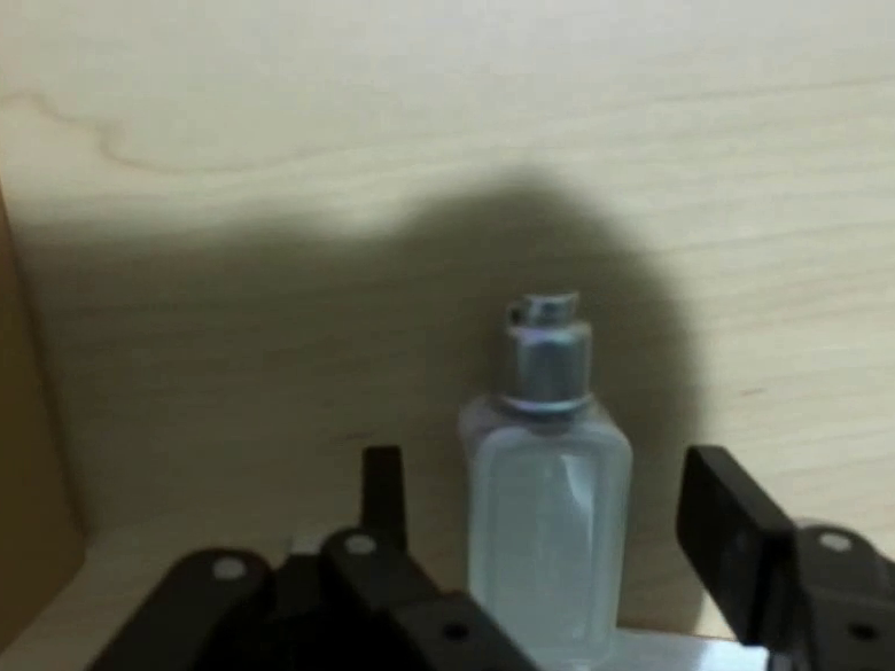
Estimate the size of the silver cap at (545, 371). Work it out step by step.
Actual span ≈ 2.1 cm
Edges: (545, 414), (547, 295)
Apparent span = √((547 − 545)² + (414 − 295)²) = 119 px
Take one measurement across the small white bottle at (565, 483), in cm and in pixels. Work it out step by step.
Actual span ≈ 3.0 cm
Edges: (470, 489), (629, 480)
Apparent span = √((629 − 470)² + (489 − 480)²) = 159 px
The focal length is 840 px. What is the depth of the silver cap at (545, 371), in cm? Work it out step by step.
Depth = focal length × actual span / apparent span = 840 × 2.1 / 119 = 14.8 cm
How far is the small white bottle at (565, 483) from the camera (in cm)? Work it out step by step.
Depth = focal length × actual span / apparent span = 840 × 3.0 / 159 = 15.8 cm
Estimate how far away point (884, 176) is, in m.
0.160
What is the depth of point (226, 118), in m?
0.149
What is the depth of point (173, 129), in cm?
14.9
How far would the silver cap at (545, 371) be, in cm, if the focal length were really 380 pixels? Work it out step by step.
Depth = focal length × actual span / apparent span = 380 × 2.1 / 119 = 6.7 cm
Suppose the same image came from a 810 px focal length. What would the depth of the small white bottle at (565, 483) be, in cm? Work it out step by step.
Depth = focal length × actual span / apparent span = 810 × 3.0 / 159 = 15.3 cm
